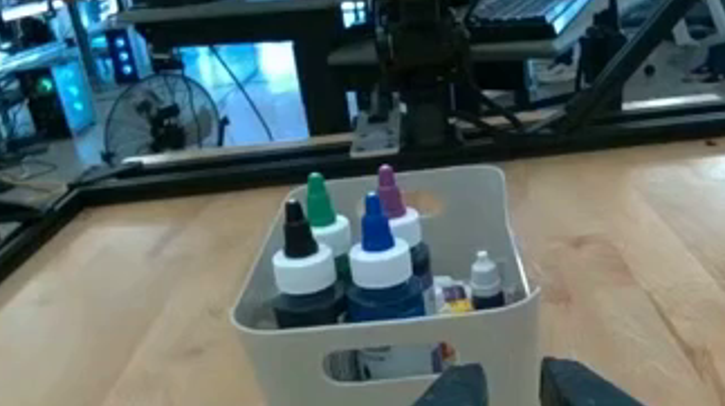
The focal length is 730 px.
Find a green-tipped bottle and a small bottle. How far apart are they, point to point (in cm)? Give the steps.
Green-tipped bottle: at (331, 223), depth ≈ 34.8 cm
Small bottle: at (310, 301), depth ≈ 32.0 cm
Gap in the image plane ≈ 3.6 cm
Depth gap = 34.8 - 32.0 = 2.8 cm
Straight-line distance = √(gap in the image plane² + depth gap²) = √(3.6² + 2.8²) = 4.6 cm
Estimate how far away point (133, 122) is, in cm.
332.1
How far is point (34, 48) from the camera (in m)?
3.947
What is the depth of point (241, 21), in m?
1.167
